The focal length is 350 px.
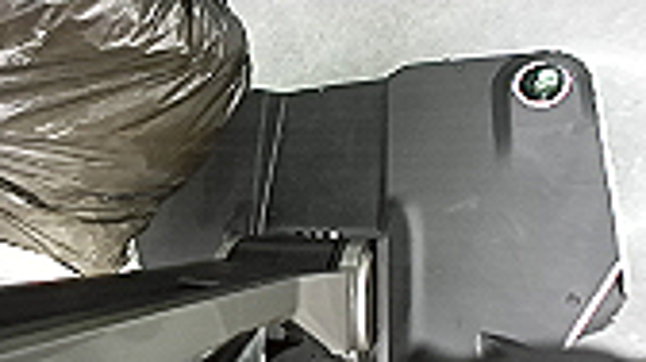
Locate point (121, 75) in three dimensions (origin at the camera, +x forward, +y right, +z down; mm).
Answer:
(271, -157, -83)

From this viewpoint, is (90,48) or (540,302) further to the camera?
(540,302)

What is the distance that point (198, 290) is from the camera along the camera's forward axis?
0.19 m

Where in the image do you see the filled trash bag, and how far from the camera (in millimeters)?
(117,105), 275 millimeters

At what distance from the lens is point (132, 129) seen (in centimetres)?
28.9

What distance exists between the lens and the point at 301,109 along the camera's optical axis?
21.54 inches

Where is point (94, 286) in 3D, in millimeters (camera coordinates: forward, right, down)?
(197, -129, 60)

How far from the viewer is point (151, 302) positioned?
0.547 ft

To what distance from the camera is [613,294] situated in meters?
0.33

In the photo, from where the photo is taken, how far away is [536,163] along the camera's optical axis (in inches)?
14.79

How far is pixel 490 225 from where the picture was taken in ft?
1.25

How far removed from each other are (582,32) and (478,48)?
0.17 metres

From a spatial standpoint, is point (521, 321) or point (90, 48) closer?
point (90, 48)

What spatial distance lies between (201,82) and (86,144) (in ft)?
0.35

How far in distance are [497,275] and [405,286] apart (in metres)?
0.10

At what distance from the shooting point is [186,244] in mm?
512

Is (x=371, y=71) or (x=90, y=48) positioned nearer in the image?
(x=90, y=48)

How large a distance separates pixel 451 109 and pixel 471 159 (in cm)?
6.6
